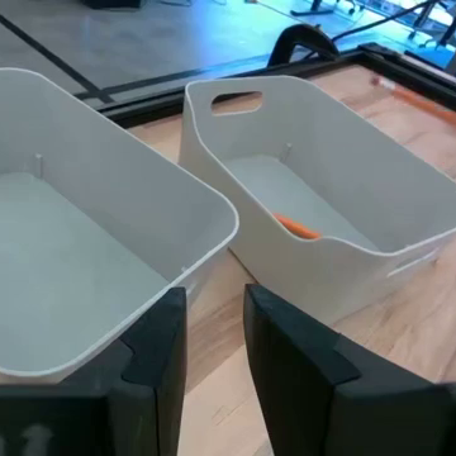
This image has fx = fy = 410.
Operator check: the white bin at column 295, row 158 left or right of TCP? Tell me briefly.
The white bin at column 295, row 158? right.
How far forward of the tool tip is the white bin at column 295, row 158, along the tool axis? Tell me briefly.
Around 299 millimeters to go.
